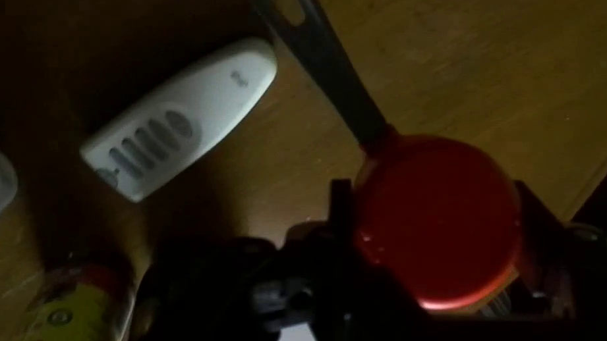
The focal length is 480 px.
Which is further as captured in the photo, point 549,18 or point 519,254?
point 549,18

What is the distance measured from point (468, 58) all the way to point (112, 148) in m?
0.238

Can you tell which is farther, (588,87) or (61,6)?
(588,87)

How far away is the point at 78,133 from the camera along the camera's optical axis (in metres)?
0.326

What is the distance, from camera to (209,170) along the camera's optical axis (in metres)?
0.343

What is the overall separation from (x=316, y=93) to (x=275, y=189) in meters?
0.078

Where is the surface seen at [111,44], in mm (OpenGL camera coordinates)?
(-116, 77, -300)

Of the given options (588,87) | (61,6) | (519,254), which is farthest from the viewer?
(588,87)

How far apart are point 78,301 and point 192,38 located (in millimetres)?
181

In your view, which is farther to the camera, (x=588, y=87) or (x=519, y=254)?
(x=588, y=87)

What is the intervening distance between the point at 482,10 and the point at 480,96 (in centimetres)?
5.8

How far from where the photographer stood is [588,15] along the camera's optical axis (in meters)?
0.305

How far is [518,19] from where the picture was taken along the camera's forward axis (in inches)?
11.96

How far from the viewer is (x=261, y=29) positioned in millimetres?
299

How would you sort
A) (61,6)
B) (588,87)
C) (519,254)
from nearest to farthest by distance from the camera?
(519,254) → (61,6) → (588,87)

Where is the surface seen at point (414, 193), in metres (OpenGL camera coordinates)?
(0.033, -0.007, -0.141)

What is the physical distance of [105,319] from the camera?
0.322 m

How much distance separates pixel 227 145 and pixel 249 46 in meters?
0.073

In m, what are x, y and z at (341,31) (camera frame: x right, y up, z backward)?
(0.024, 0.088, -0.303)

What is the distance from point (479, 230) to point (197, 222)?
0.850 ft

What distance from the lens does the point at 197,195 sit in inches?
13.87

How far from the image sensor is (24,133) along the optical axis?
0.325 metres

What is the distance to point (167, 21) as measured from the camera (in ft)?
0.968
